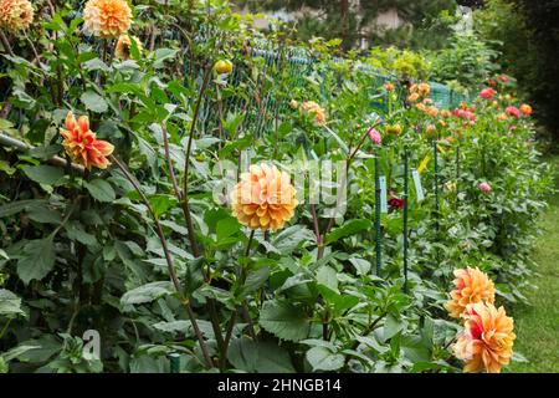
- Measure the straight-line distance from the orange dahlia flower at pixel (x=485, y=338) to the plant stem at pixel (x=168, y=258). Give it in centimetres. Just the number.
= 63
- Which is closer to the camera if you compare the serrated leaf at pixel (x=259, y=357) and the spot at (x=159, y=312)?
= serrated leaf at pixel (x=259, y=357)
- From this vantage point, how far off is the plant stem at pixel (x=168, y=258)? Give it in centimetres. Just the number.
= 209
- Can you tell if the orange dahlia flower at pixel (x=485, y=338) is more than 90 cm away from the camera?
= Yes.
